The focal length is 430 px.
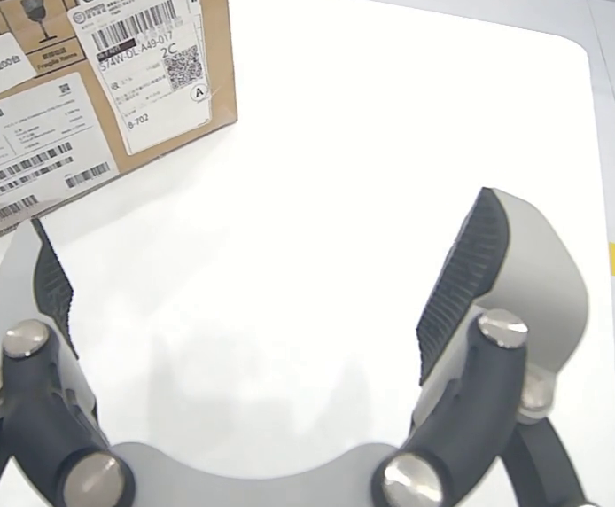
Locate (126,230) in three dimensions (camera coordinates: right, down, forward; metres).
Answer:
(-0.135, -0.012, 0.311)

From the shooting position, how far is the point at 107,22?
9.13 inches

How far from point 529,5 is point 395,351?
2.02 meters

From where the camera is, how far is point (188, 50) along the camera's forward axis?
28.1 centimetres

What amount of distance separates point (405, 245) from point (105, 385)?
21.3 cm

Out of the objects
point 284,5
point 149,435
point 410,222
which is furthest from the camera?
point 284,5

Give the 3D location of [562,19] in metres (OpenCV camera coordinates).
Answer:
(1.058, -0.938, 1.682)

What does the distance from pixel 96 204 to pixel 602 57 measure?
1.90 meters

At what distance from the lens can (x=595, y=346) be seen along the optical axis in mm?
288

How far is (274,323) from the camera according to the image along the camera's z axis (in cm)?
28.4

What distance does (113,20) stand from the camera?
233mm

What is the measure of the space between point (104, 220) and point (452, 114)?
12.27 inches

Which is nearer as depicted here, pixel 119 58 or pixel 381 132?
pixel 119 58

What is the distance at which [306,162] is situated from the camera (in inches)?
13.86

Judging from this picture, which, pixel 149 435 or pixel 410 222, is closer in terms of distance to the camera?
pixel 149 435

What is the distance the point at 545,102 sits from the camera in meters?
0.40

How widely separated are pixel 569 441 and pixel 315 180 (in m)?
0.23

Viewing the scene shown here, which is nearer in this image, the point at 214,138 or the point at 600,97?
the point at 214,138

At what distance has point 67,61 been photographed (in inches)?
9.23

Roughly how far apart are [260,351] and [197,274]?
0.07 metres

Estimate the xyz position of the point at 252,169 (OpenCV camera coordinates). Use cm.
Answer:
(-4.7, -6.2, 34.5)

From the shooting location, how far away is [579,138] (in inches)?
14.98

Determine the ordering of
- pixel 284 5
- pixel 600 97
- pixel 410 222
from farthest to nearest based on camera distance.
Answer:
pixel 600 97 > pixel 284 5 > pixel 410 222
